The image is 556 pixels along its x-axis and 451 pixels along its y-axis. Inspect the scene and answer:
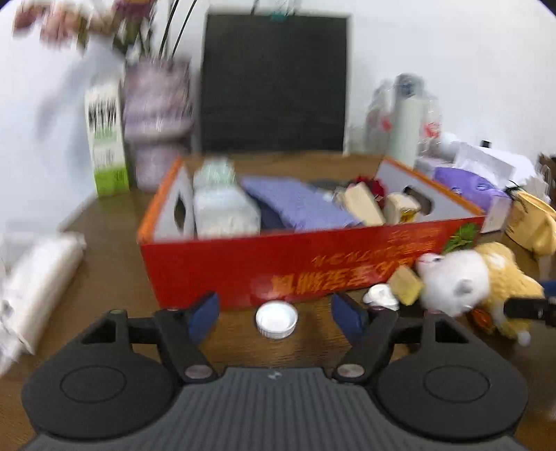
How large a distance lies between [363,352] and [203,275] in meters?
0.129

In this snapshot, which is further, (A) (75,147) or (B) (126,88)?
(A) (75,147)

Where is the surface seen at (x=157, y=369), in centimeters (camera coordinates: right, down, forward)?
(-3.1, 3.6, 5.7)

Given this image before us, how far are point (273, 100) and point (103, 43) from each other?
0.425 m

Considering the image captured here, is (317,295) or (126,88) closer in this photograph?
(317,295)

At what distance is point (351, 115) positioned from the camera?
52.7 cm

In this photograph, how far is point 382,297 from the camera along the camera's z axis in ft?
0.656

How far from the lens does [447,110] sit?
53.2 cm

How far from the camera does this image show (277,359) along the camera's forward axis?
160mm

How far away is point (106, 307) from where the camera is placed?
187mm

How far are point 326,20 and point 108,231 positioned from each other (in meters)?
0.483

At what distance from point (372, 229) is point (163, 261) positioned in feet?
0.481

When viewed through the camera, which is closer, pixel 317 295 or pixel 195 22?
pixel 317 295

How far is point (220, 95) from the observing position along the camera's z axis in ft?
1.242

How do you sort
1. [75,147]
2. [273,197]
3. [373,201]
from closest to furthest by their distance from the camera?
[273,197] → [373,201] → [75,147]

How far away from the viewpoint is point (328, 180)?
0.382 meters

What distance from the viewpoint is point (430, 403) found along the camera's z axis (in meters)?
0.042

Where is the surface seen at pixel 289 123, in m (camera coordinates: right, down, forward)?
(0.023, -0.187, 0.418)

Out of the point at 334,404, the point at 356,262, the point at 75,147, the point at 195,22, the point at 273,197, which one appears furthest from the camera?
the point at 75,147

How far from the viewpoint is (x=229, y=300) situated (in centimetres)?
19.0

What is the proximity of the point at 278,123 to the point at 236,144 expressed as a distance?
0.080 metres

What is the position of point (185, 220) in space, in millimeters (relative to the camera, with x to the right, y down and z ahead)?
(-94, -13, 262)

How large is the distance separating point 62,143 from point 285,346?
0.665 metres
